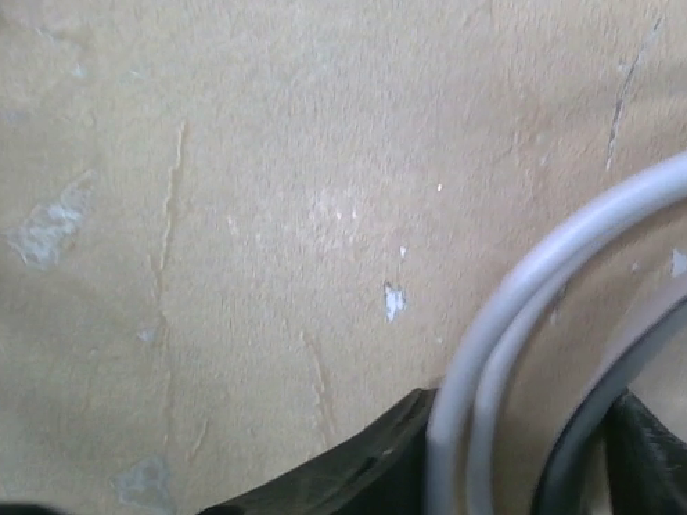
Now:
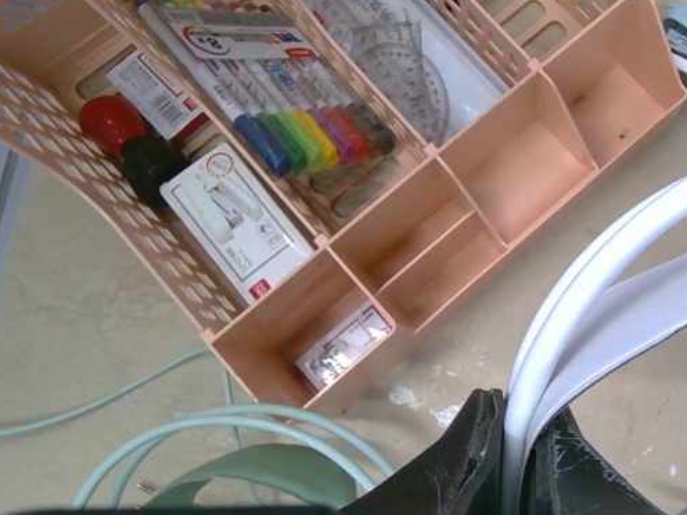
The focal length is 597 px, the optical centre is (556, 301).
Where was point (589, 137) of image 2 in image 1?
out of view
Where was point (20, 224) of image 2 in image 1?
out of view
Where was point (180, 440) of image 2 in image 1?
out of view
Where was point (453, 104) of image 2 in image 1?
out of view
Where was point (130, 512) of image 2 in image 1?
on the gripper
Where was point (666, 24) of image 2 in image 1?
out of view
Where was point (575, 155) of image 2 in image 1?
out of view
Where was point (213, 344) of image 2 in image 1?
out of view
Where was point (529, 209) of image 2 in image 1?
out of view
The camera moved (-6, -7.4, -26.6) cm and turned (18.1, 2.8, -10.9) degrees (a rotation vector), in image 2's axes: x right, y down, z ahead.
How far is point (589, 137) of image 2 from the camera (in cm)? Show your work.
In image 1: out of view, so can't triangulate
Depth: about 43.6 cm
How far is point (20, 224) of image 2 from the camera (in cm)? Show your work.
In image 1: out of view, so can't triangulate
Depth: about 41.7 cm
